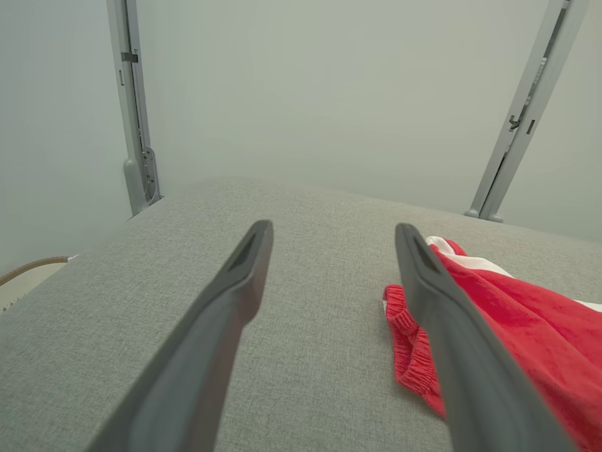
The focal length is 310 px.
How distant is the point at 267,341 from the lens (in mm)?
249

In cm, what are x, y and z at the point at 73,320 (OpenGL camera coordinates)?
(-18.5, -7.7, -26.0)

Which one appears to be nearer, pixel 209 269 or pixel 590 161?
pixel 209 269

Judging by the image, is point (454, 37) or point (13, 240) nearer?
point (13, 240)

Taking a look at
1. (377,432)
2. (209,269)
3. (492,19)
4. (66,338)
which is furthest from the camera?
(492,19)

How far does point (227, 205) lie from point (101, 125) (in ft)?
1.66

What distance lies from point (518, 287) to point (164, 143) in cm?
96.1

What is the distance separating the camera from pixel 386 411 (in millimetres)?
210

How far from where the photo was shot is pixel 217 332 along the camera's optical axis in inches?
2.74

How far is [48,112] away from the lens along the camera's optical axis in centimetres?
58.8

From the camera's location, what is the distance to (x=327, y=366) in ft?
0.77

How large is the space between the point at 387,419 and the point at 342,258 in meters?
0.17

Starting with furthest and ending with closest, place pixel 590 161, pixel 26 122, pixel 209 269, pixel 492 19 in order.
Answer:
1. pixel 590 161
2. pixel 492 19
3. pixel 26 122
4. pixel 209 269

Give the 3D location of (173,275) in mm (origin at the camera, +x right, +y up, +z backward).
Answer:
(-122, -47, -306)

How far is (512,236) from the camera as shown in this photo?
0.43 meters

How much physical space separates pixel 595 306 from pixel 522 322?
157 millimetres

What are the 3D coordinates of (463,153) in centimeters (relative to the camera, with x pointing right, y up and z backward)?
(41.8, 18.7, -75.2)

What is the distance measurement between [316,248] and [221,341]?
0.28 meters

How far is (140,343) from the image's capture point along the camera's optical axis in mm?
243

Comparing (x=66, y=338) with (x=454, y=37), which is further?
(x=454, y=37)

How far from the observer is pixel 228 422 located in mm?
202

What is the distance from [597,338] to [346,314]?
0.682 ft

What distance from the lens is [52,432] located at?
193 mm
